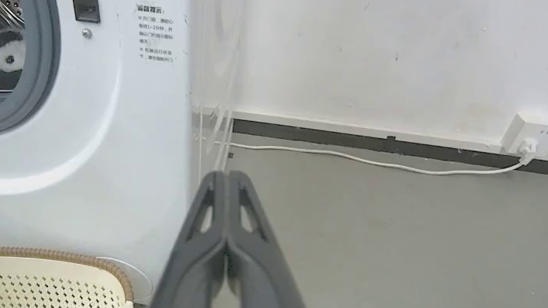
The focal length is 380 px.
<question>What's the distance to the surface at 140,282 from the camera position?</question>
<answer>about 53.4 cm</answer>
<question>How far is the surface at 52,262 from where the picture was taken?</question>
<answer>about 48.1 cm</answer>
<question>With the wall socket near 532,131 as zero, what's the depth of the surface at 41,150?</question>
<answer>about -54.1 cm</answer>
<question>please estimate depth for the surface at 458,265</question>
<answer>about 79.9 cm</answer>
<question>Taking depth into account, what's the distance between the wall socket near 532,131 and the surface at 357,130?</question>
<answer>about 39.8 cm</answer>
